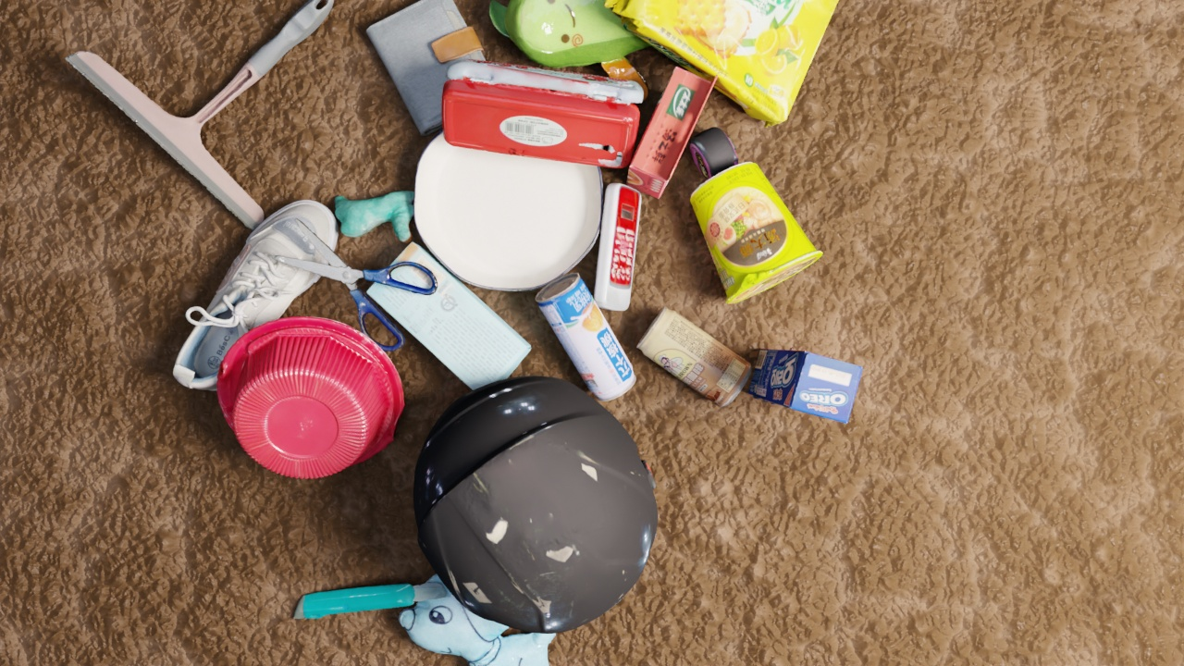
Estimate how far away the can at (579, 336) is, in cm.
90.3
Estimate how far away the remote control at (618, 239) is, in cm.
92.1
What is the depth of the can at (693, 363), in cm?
91.8
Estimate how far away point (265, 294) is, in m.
0.862
